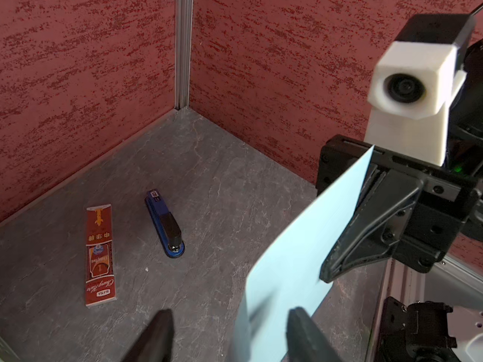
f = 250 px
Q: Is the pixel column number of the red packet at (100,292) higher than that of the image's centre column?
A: No.
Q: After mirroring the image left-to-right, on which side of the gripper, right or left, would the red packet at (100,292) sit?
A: Right.
